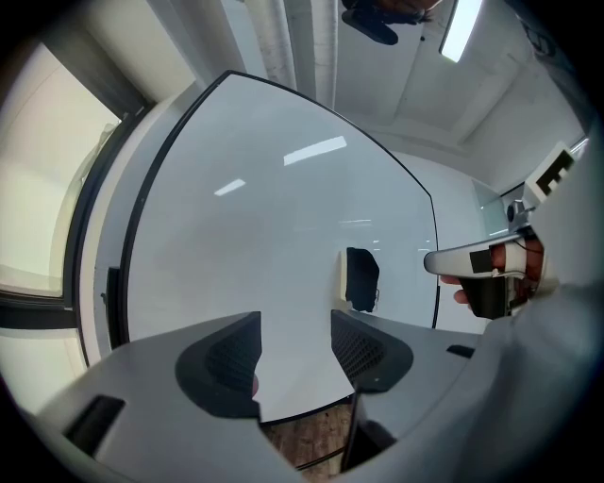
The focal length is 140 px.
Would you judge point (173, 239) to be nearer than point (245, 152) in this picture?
Yes

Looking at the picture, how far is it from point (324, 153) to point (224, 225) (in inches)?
11.65

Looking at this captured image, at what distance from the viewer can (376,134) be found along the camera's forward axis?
148.3 cm

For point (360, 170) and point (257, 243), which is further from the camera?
point (360, 170)

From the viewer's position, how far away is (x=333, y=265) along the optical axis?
29.3 cm

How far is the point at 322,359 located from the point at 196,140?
0.52 metres

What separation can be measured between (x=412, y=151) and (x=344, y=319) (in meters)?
2.29

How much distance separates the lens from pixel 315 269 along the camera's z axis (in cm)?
27.4

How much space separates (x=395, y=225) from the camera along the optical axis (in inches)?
17.08

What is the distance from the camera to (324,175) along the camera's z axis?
0.32 meters

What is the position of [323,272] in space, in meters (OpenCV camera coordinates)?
(0.045, 0.062, 0.281)

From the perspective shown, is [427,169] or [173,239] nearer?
[173,239]

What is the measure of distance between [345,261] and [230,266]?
0.22 meters

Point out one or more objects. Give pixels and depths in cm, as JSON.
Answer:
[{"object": "eraser", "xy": [360, 280], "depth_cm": 28.3}]

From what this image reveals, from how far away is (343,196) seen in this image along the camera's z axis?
1.098 feet

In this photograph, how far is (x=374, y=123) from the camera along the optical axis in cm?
151.6

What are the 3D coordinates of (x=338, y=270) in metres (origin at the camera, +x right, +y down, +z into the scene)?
(0.080, 0.062, 0.298)

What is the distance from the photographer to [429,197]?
718 millimetres
